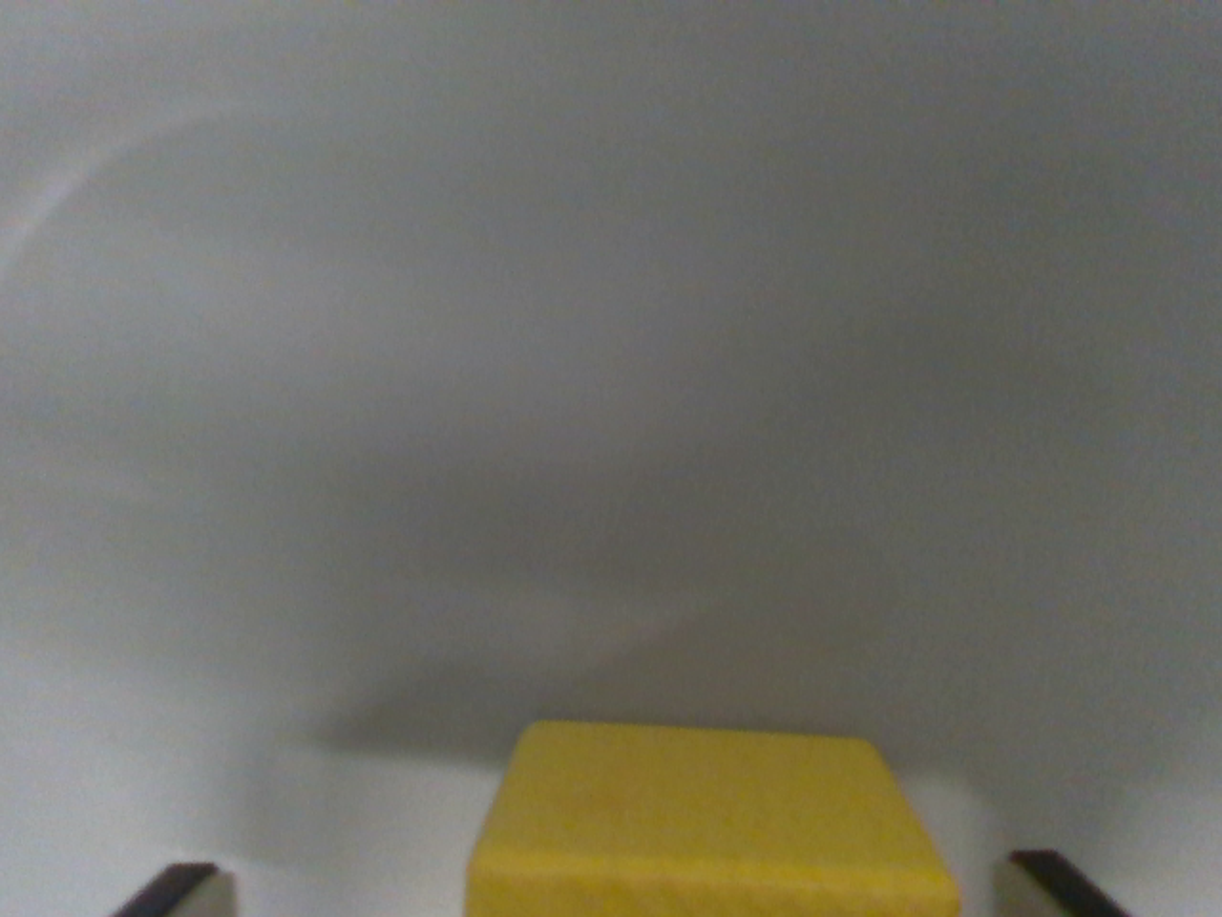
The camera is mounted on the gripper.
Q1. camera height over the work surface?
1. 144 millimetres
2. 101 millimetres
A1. 1.

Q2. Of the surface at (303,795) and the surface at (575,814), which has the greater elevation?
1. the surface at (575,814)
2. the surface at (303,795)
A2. 1.

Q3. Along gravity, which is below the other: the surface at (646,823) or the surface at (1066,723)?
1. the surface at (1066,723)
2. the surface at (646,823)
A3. 1.

